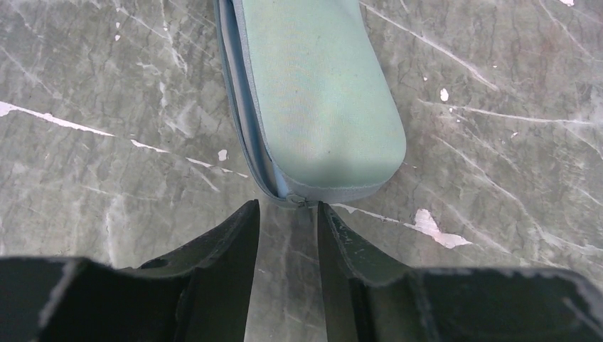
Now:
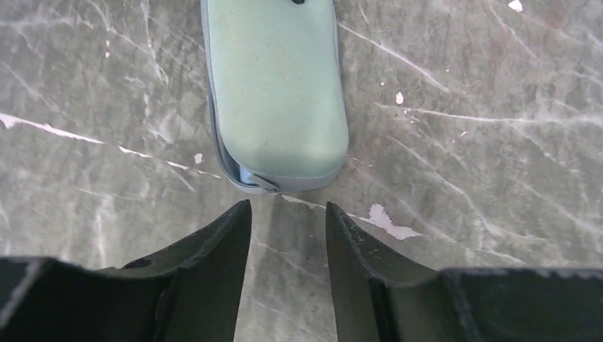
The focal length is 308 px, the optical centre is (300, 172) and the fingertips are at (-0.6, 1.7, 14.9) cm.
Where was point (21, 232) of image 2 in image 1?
[17, 234]
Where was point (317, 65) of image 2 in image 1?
[369, 60]
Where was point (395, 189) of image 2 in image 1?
[442, 193]
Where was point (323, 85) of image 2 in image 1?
[377, 82]
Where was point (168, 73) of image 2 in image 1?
[187, 60]
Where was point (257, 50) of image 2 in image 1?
[308, 44]
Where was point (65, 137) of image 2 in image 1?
[69, 128]
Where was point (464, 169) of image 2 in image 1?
[516, 173]
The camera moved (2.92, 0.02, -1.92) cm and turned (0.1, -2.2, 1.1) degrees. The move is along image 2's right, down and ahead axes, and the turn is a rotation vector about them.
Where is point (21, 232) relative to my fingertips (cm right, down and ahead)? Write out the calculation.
Match in image 1: (17, 234)
Lens distortion: small
With the camera's turn undone = (17, 234) rotated by (-0.1, 2.2, -1.1) degrees = (39, 238)
Parallax in x = 39 − 21 = 18 px
Pixels from centre = 39 − 300 = -261 px
Depth = (focal length × move right − pixels from centre × move ahead) / parallax = (308 × 2.92 − (-261) × (-1.92)) / 18 = (899.36 − 501.12) / 18 = 398.24 / 18 = 22.1 cm
Right of the camera ≈ -20.3 cm
Down from the camera ≈ 4.3 cm
Offset = (right, down, depth) − fingertips = (-20.3, 4.3, 22.1) − (-0.6, 1.7, 14.9) = (-19.7, 2.6, 7.2) cm
Between the fingers? no
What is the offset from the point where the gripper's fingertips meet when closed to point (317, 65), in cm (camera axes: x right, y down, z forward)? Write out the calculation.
Match in image 1: (369, 60)
Lens distortion: small
With the camera's turn undone = (369, 60) rotated by (-0.1, 2.2, -1.1) degrees = (379, 58)
Parallax in x = 379 − 317 = 62 px
Pixels from centre = 379 − 300 = 79 px
Depth = (focal length × move right − pixels from centre × move ahead) / parallax = (308 × 2.92 − 79 × (-1.92)) / 62 = (899.36 − (-151.68)) / 62 = 1051.04 / 62 = 17.0 cm
Right of the camera = (x − centre x) × depth / focal length = (317 − 300) × 17.0 / 308 = 0.9 cm
Down from the camera = (y − centre y) × depth / focal length = (65 − 172) × 17.0 / 308 = -5.9 cm
Offset = (right, down, depth) − fingertips = (0.9, -5.9, 17.0) − (-0.6, 1.7, 14.9) = (1.5, -7.6, 2.1) cm
Between the fingers? no
